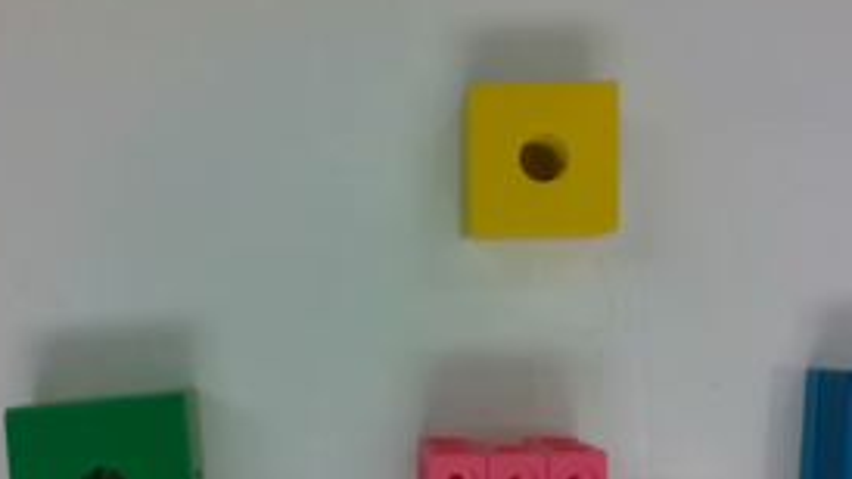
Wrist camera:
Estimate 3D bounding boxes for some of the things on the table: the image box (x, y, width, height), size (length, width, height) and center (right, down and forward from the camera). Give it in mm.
- yellow cube: [463, 81, 156, 159]; [51, 50, 28]; [37, -25, 339] mm

